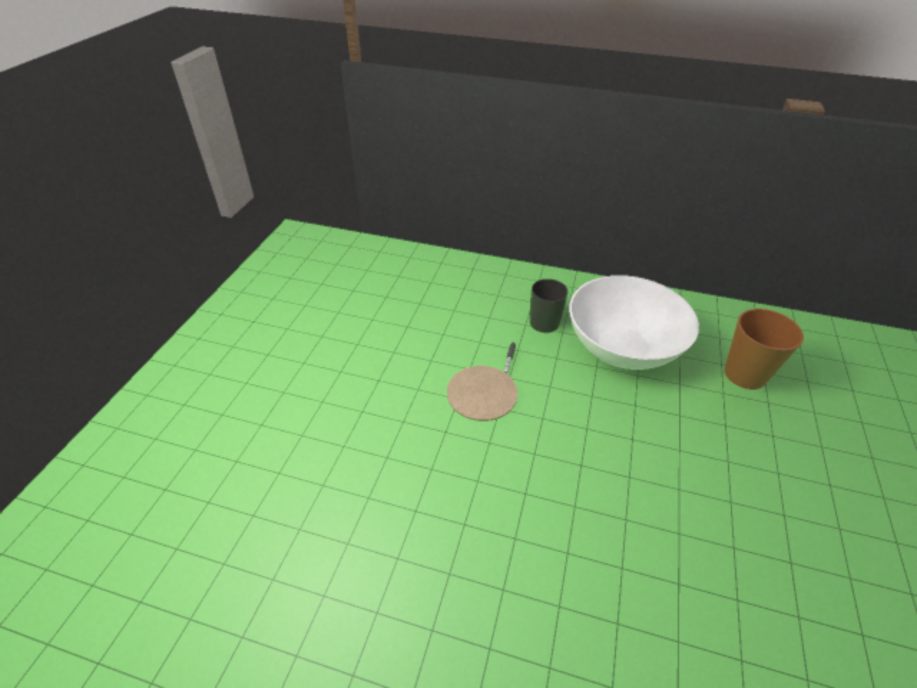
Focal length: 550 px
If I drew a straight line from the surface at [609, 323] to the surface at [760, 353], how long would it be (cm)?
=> 22.0
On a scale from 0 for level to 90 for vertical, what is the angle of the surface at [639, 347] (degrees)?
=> 0
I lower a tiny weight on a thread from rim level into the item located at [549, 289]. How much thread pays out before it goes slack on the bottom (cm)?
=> 6.1
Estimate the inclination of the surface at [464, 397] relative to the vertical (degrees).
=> 90
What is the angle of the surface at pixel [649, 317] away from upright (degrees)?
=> 44
